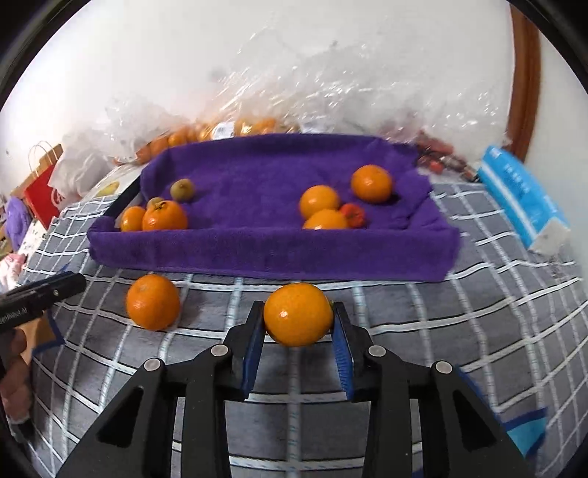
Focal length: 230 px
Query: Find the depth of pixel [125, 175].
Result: ~327 mm
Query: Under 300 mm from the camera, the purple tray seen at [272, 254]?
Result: yes
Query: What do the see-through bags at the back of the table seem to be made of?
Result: They seem to be made of thin, clear plastic.
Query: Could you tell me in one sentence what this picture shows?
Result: A robot gripper is holding a round orange fruit above a table with a checked cloth, where a purple tray holds more fruit and clear plastic bags sit behind it.
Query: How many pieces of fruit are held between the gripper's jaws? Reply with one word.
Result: One
